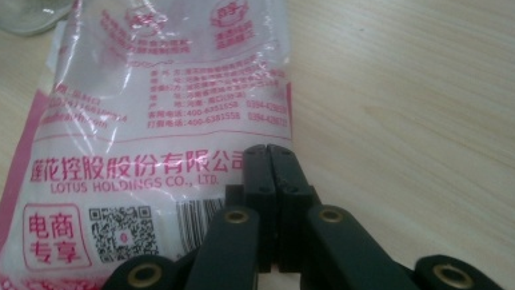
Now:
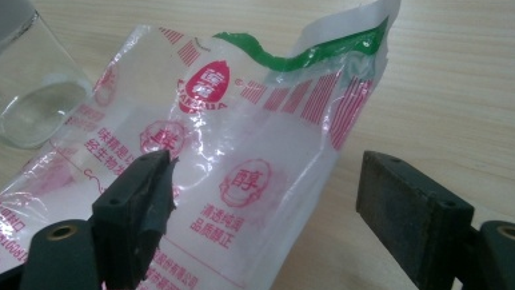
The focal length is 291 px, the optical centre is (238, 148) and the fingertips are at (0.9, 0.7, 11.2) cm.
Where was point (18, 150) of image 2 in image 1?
[5, 34]
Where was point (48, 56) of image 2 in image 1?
out of view
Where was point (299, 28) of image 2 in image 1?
out of view
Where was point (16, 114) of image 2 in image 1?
out of view
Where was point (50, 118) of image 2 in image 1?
[39, 11]
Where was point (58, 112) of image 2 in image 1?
[43, 10]
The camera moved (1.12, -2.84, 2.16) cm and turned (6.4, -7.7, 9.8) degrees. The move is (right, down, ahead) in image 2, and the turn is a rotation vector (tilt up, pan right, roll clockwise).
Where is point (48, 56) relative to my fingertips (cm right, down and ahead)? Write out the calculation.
In image 1: out of view, so can't triangulate
Depth ≈ 18.7 cm
Right of the camera = (x - centre x) * depth / focal length = (48 - 238) * 18.7 / 291 = -12.2 cm
Down from the camera = (y - centre y) * depth / focal length = (56 - 148) * 18.7 / 291 = -5.9 cm
Offset = (right, down, depth) - fingertips = (-12.2, -5.9, 18.7) - (0.9, 0.7, 11.2) = (-13.1, -6.6, 7.5) cm
Between the fingers? no
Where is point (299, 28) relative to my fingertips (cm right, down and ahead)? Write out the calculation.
In image 1: out of view, so can't triangulate
Depth ≈ 23.4 cm
Right of the camera = (x - centre x) * depth / focal length = (299 - 238) * 23.4 / 291 = 4.9 cm
Down from the camera = (y - centre y) * depth / focal length = (28 - 148) * 23.4 / 291 = -9.6 cm
Offset = (right, down, depth) - fingertips = (4.9, -9.6, 23.4) - (0.9, 0.7, 11.2) = (4.0, -10.3, 12.2) cm
Between the fingers? no
